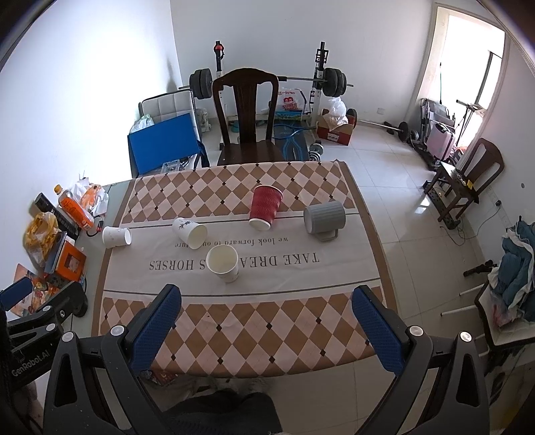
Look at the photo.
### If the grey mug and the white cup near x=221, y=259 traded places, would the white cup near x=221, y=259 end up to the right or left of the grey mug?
Right

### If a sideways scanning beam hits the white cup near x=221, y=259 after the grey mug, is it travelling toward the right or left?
Left

